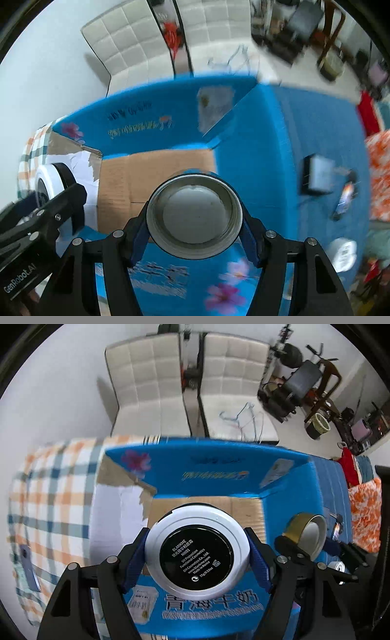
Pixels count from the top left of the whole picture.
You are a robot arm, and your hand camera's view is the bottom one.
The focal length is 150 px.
Can you see whether the spot at x=193, y=467 or the spot at x=316, y=547 is farther from the camera?
spot at x=193, y=467

Quick one: depth of the open blue carton at x=219, y=475? Use cm. Number only.
23.6

The spot at x=184, y=554 vs the spot at x=236, y=391: is the first one farther from the camera? Return a boolean.
False

How far do you reckon the spot at x=316, y=547 is from the open blue carton at x=219, y=475? Use cm. Number only.
18.0

Estimate how far from the lens the spot at x=131, y=599 is. Use cm. Number only.
17.0

Looking at this photo, what's the depth of the spot at x=132, y=561? Use cm. Number only.
7.4

Tell me the distance between the camera and the spot at x=294, y=502. Use cm. Number only.
21.9

Tell me how far it is between the spot at x=131, y=599 and the spot at x=294, y=502. Use cm. Number only.
31.6

